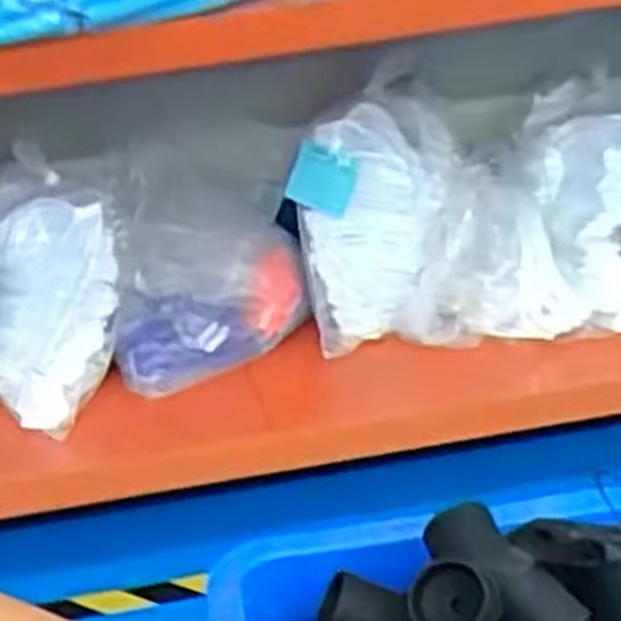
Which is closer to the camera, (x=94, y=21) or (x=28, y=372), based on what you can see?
(x=94, y=21)

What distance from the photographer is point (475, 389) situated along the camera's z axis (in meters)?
1.769

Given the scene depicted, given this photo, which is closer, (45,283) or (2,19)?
(2,19)

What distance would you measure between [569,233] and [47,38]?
2.812 feet

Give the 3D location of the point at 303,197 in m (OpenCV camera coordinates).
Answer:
(-0.012, -0.180, 1.858)

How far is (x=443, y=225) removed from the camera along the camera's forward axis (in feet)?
6.180

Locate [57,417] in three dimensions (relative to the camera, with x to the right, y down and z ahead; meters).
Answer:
(-0.379, 0.160, 1.698)

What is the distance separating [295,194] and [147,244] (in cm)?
25.2

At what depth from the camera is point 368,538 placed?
56.3 centimetres

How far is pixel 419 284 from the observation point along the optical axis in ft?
6.204

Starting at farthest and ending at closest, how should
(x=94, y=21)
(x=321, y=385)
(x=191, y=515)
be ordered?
(x=321, y=385)
(x=191, y=515)
(x=94, y=21)

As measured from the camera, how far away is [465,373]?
5.856 ft

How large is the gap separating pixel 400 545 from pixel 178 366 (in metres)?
1.260

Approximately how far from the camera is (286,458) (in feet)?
5.654

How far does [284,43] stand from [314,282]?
0.571 metres

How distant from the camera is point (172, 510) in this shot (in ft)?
5.321

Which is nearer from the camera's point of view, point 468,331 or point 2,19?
point 2,19

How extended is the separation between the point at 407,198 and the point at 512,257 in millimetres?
198

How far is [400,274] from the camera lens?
6.219ft

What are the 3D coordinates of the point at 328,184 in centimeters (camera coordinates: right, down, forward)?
(2.6, -19.2, 178.7)

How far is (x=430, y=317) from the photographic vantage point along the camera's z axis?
1.878m

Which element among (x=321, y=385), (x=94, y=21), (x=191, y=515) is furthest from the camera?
(x=321, y=385)

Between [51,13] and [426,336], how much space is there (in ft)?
2.768
